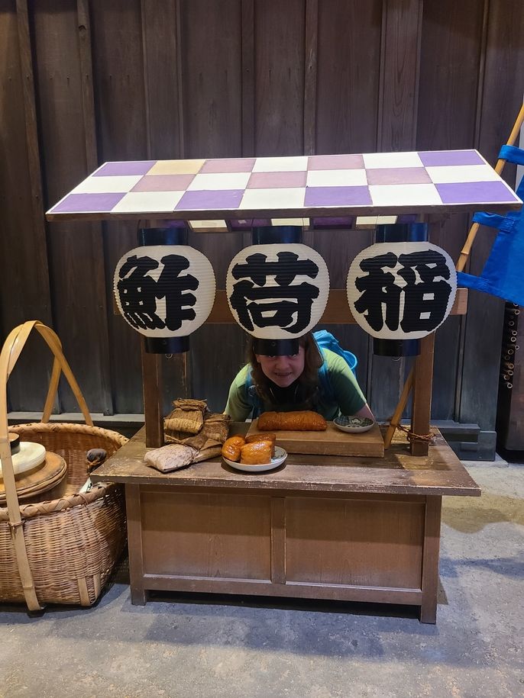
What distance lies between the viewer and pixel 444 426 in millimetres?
4547

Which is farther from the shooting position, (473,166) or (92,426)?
(92,426)

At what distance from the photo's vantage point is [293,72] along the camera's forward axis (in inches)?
165

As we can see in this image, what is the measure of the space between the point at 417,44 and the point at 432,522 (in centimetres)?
389

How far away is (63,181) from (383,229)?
3.56m

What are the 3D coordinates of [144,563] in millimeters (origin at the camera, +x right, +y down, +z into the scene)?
(-635, 1162, 2568)

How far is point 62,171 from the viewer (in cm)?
449

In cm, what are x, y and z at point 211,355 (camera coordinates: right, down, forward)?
(-50, 6, 469)

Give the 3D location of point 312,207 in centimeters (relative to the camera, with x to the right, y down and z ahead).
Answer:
(21, -59, 196)

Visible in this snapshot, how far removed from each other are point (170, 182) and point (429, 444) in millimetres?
1981

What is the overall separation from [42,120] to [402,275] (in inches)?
158

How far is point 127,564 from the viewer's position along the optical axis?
2.90 metres

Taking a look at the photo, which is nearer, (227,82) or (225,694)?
(225,694)

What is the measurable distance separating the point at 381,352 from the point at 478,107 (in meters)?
3.17

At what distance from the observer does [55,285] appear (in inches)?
184

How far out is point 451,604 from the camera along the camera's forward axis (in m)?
2.55

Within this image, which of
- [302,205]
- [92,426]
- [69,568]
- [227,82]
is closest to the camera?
[302,205]

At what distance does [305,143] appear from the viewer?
4.25 m

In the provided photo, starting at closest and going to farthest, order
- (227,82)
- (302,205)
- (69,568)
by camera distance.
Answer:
(302,205), (69,568), (227,82)

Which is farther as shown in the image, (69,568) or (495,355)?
(495,355)

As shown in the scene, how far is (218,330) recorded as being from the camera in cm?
465

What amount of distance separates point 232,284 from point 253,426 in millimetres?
958

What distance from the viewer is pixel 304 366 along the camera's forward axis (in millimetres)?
3170
